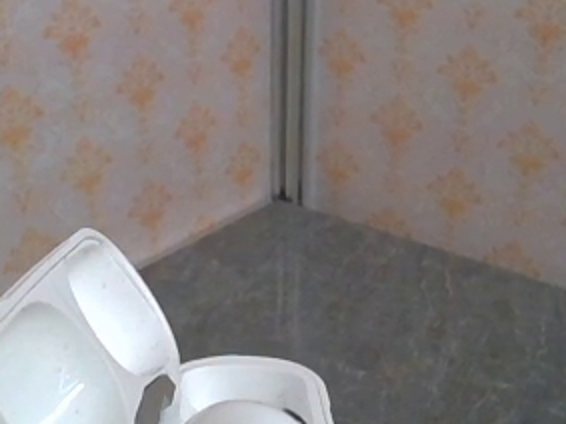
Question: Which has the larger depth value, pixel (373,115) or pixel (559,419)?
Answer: Pixel (373,115).

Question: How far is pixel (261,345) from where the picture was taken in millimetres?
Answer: 615 millimeters.

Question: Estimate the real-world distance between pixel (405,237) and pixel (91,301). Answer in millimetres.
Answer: 722 millimeters.

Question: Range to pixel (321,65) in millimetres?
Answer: 864 millimeters.

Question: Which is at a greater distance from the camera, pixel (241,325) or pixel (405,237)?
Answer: Pixel (405,237).

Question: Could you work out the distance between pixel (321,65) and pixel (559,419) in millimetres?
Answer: 463 millimeters.

